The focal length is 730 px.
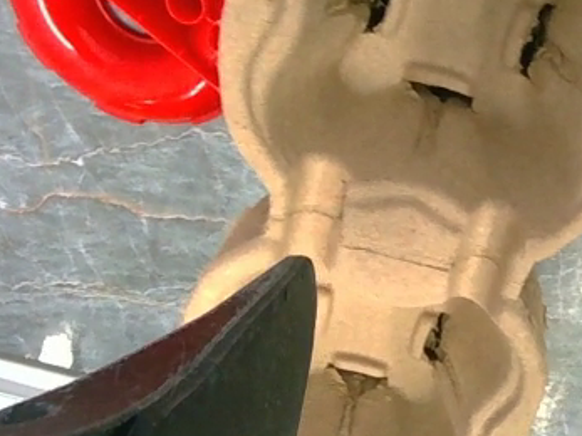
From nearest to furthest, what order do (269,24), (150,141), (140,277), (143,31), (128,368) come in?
(128,368) < (269,24) < (143,31) < (150,141) < (140,277)

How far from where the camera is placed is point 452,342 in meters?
0.236

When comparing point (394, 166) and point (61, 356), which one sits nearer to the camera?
point (394, 166)

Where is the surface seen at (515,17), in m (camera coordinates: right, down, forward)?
(0.062, -0.056, 0.193)

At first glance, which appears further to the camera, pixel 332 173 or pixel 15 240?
pixel 15 240

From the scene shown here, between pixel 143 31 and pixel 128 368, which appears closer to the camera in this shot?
pixel 128 368

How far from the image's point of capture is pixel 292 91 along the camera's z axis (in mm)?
191

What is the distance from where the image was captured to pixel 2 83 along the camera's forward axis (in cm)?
29.2

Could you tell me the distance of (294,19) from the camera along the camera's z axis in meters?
0.170

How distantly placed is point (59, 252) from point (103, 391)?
24.3 centimetres

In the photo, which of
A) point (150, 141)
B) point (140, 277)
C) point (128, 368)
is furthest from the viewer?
point (140, 277)

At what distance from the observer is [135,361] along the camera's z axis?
0.330ft

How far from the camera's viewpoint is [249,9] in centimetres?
16.9

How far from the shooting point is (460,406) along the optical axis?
22.6cm

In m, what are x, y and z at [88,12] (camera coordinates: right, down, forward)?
(-0.065, -0.069, 0.259)

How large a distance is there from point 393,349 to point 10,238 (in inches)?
6.51

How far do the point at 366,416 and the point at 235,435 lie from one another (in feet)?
0.535

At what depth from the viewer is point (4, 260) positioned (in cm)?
33.1

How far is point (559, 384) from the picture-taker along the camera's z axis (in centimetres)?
29.3

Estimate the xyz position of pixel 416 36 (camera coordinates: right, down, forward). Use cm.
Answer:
(3.6, -5.2, 20.3)

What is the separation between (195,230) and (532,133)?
150 millimetres

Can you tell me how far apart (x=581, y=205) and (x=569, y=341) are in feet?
0.420

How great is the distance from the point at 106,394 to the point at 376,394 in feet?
0.604
